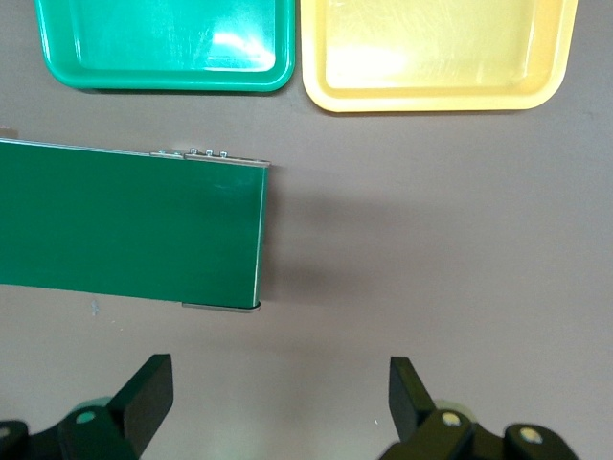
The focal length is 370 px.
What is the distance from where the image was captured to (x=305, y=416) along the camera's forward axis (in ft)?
1.697

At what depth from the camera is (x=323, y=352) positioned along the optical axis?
489 millimetres

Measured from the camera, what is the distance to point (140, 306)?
472 millimetres

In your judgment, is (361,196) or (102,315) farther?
(102,315)

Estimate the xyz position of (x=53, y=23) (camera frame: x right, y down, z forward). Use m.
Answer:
(-0.256, -0.208, 0.368)

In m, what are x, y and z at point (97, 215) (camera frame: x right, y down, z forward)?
(-0.211, -0.016, 0.366)

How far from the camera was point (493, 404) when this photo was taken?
1.676 feet

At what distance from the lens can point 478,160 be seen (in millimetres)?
421

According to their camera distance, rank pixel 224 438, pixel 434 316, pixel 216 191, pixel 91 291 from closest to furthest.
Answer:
pixel 216 191 < pixel 91 291 < pixel 434 316 < pixel 224 438

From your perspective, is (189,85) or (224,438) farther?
(224,438)

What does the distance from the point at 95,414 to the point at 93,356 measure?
46.1 centimetres

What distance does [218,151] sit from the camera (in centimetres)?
42.0

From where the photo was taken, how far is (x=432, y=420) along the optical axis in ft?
0.346

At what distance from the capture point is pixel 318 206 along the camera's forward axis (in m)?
0.436

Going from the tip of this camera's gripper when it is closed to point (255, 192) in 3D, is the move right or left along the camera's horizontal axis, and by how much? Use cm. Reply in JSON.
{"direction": "left", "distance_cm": 4.2}

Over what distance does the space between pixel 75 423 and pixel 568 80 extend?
50.4cm

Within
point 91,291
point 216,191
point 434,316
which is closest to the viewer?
point 216,191

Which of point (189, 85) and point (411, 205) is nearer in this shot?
point (189, 85)

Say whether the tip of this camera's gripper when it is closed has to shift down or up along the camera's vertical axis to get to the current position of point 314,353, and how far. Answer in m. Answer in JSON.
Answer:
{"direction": "down", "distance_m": 0.101}

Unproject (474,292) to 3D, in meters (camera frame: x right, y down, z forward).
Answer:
(0.209, 0.077, 0.465)

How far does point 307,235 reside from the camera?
0.446 m

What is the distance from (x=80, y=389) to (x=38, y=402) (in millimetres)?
66

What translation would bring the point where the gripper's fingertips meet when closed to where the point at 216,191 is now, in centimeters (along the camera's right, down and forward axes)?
(-7.9, -9.9, 19.8)

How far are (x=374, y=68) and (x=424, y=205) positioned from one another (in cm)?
16.3

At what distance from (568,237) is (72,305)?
625mm

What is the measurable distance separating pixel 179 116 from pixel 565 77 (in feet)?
1.387

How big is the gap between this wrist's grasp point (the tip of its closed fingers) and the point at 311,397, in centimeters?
38.4
